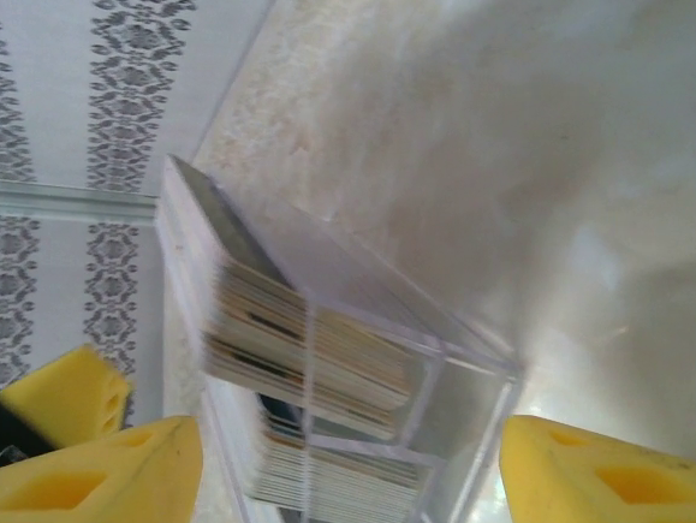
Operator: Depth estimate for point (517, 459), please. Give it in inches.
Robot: About 3.4 inches.
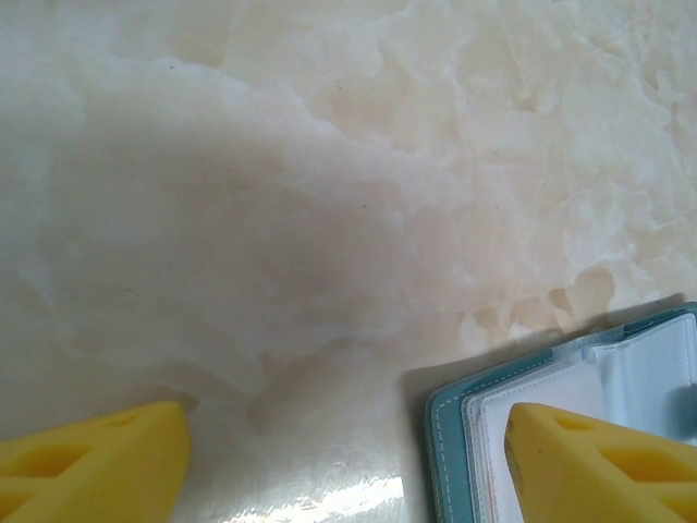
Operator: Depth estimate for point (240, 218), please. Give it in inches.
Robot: About 4.0 inches.
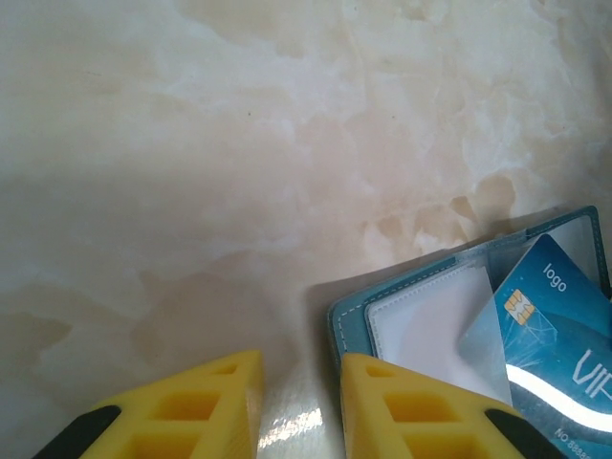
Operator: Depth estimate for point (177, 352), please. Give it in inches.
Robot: About 3.4 inches.
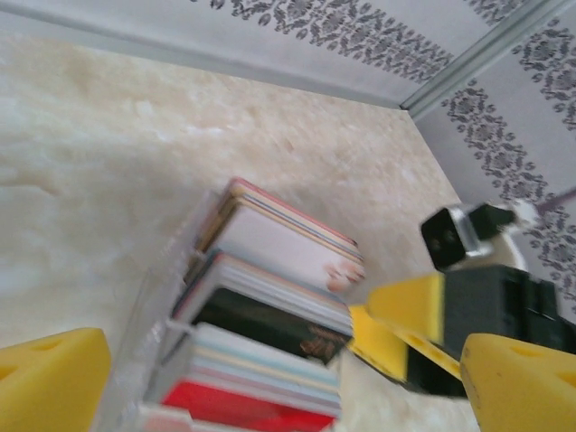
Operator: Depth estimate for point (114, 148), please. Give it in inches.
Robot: About 9.1 inches.
